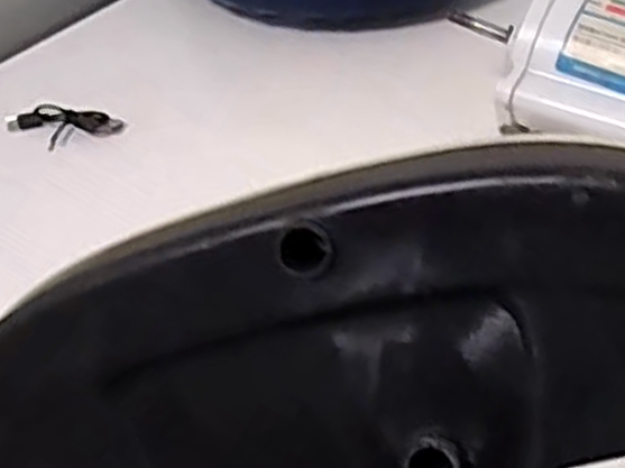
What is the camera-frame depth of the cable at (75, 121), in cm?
55.1
